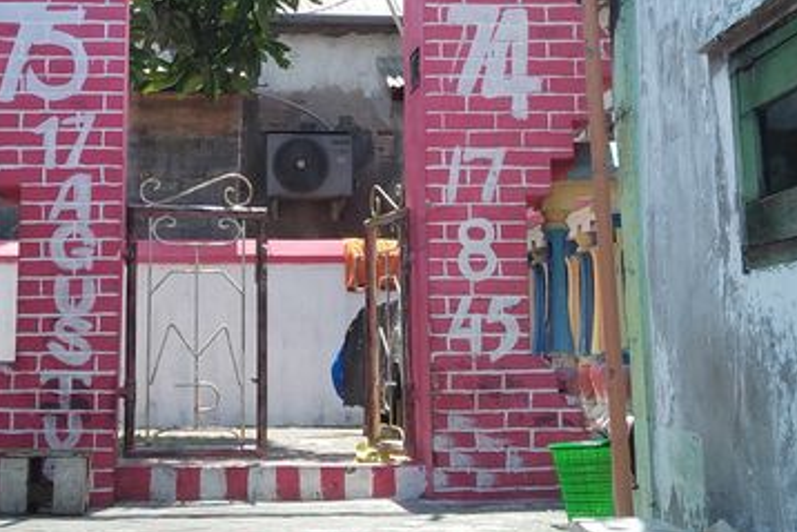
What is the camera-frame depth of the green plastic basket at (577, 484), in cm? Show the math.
Opposite edges: (581, 440), (581, 519)
True span across the view ≈ 30.5 cm
Apparent span = 519 − 440 = 79 px
Focal length ≈ 1370 px
Depth = focal length × true span / apparent span = 1370 × 30.5 / 79 = 528.9 cm
